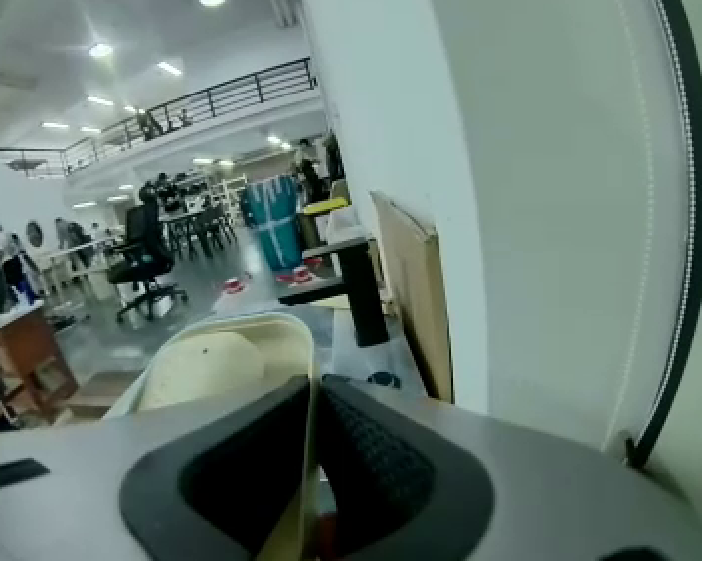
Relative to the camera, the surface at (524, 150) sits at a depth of 18 cm.
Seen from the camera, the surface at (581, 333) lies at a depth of 24 cm.
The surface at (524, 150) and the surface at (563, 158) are 4 cm apart.
